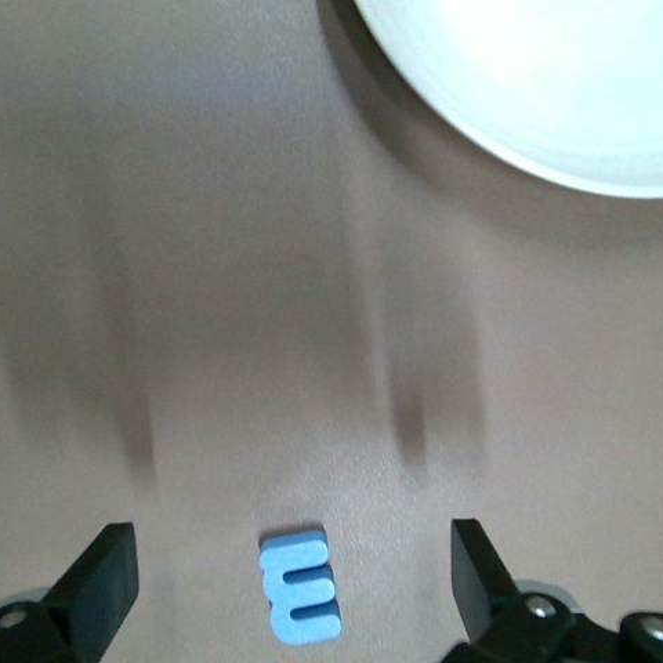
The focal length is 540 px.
The blue letter at (297,594) has a depth from the camera of 0.181 meters.
In the camera picture, the jaws need to travel toward the blue letter at (297,594) by going down.
